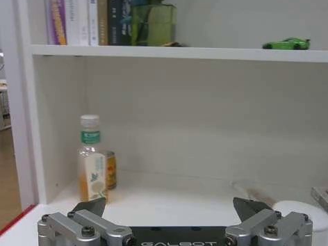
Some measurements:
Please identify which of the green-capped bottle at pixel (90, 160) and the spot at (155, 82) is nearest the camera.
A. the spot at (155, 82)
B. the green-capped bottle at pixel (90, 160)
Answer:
B. the green-capped bottle at pixel (90, 160)
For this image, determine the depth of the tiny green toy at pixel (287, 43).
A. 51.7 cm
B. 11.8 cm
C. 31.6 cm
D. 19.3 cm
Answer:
A. 51.7 cm
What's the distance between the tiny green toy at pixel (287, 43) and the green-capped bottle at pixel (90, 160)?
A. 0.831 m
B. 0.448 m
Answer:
B. 0.448 m
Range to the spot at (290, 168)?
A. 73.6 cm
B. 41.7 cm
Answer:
A. 73.6 cm
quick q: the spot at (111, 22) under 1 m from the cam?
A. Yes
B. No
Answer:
A. Yes
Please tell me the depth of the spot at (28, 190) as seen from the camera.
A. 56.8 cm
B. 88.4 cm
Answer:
B. 88.4 cm
